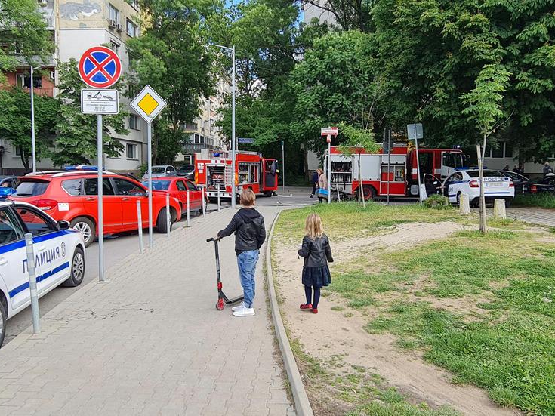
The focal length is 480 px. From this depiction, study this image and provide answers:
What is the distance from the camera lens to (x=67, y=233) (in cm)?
750

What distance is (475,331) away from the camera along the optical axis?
512 centimetres

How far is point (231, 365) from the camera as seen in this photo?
181 inches

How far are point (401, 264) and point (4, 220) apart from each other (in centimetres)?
626

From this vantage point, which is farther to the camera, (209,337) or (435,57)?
(435,57)

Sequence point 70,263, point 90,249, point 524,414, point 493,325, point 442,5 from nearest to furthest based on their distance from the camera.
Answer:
point 524,414, point 493,325, point 70,263, point 90,249, point 442,5

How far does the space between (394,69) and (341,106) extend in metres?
8.26

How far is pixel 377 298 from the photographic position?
6650 millimetres

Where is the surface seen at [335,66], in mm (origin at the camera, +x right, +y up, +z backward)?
(3565, 8713, -29558)

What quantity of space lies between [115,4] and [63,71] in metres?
8.36

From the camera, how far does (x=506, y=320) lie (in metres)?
5.43

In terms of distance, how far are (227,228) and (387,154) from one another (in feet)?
64.4

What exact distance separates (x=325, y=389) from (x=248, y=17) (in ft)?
122

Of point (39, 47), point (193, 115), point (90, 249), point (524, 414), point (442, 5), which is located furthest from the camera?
point (193, 115)

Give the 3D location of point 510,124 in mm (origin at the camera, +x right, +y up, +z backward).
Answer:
(9304, 3344, -19374)

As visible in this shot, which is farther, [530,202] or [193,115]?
[193,115]

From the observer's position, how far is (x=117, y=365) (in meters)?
4.53

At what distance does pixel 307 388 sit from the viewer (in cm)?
403

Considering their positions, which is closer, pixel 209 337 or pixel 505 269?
pixel 209 337

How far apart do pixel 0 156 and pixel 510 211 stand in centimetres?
3757

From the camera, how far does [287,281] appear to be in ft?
25.9

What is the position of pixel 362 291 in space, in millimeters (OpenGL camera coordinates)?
(1239, -1218, -7069)

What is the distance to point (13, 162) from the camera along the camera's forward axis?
38.5m
